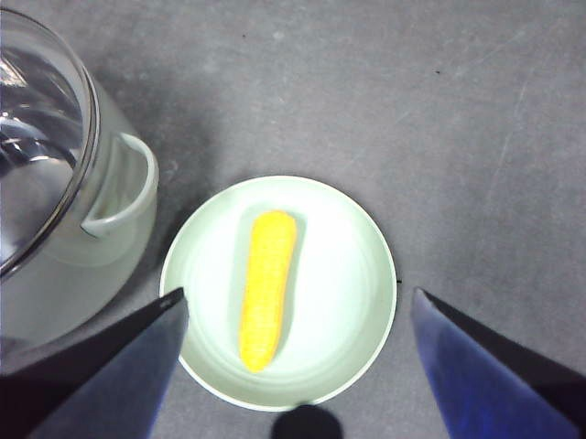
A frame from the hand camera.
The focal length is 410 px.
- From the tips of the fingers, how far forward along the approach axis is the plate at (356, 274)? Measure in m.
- about 0.218 m
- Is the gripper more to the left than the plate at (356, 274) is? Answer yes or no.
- yes
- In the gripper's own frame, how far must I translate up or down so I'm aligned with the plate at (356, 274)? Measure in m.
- 0.113 m down
